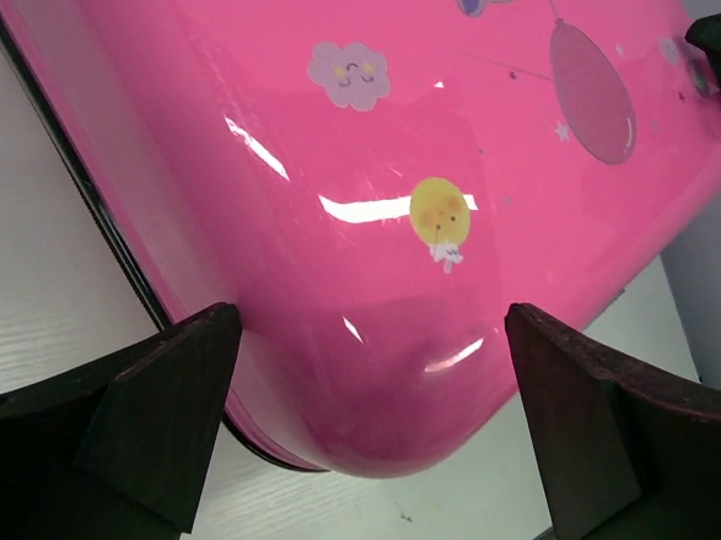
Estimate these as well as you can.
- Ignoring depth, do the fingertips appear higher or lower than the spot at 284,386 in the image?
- higher
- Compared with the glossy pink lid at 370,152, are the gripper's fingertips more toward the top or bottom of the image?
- bottom
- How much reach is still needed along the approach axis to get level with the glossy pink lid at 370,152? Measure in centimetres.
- 4.4cm
